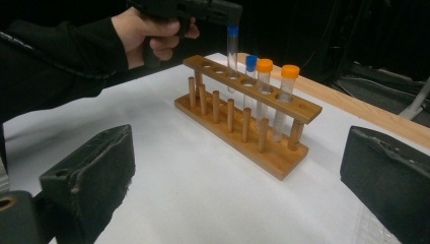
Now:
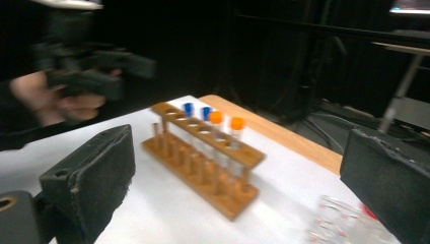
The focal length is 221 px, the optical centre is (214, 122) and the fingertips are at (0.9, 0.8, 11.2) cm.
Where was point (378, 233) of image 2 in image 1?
out of view
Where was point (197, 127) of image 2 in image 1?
[238, 80]
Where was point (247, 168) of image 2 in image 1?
[301, 122]
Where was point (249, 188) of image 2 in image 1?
[299, 146]
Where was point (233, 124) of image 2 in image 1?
[285, 72]
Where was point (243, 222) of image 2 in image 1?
[294, 180]
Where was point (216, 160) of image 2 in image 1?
[259, 117]
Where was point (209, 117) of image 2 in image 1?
[255, 66]
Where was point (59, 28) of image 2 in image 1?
out of view
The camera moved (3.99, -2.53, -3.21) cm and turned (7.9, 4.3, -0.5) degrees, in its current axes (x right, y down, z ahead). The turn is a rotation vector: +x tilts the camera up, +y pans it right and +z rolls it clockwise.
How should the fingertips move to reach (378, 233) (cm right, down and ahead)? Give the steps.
Same point in image 1: out of view, so can't triangulate
Depth by eye ≈ 22.8 cm
Right of the camera ≈ 17.2 cm
Down from the camera ≈ 11.6 cm
Offset = (right, down, depth) - fingertips = (17.2, 11.6, 22.8) - (0.9, 0.8, 11.2) = (16.3, 10.8, 11.6) cm
Would closing now pinch that exact spot? no
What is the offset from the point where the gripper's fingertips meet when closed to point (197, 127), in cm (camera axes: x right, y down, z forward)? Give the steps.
Same point in image 1: (238, 80)
Lens distortion: small
Without the rotation = (238, 80) rotated by (-7.9, -4.3, 0.5) degrees = (221, 111)
Parallax in x = 221 - 197 = 24 px
Pixels from centre = 221 - 214 = 7 px
Depth = (focal length * move right - pixels from centre * move ahead) / parallax = (221 * 3.99 - 7 * (-3.21)) / 24 = (881.79 - (-22.47)) / 24 = 904.26 / 24 = 37.7 cm
Right of the camera = (x - centre x) * depth / focal length = (197 - 214) * 37.7 / 221 = -2.9 cm
Down from the camera = (y - centre y) * depth / focal length = (127 - 122) * 37.7 / 221 = 0.9 cm
Offset = (right, down, depth) - fingertips = (-2.9, 0.9, 37.7) - (0.9, 0.8, 11.2) = (-3.8, 0.1, 26.5) cm
Would closing now pinch that exact spot? no
